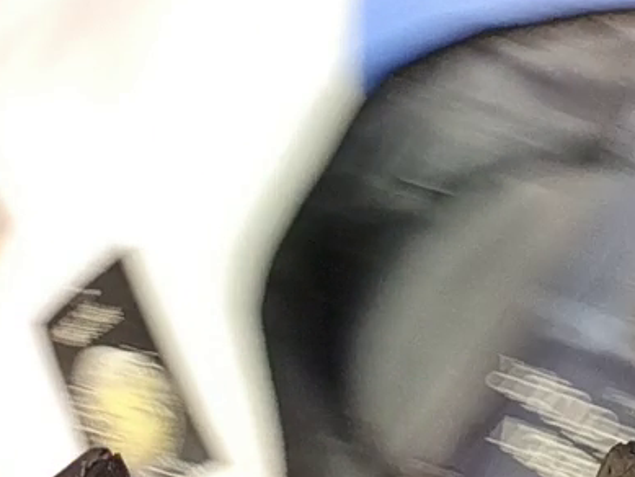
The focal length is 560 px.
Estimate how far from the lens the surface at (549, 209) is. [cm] 21.2 centimetres
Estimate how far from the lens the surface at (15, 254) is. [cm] 40.8 centimetres
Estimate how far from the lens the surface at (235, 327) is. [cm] 31.0 centimetres
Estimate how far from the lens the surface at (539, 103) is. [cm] 22.1 centimetres
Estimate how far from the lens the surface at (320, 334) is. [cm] 26.0 centimetres
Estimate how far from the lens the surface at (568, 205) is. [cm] 20.6 centimetres
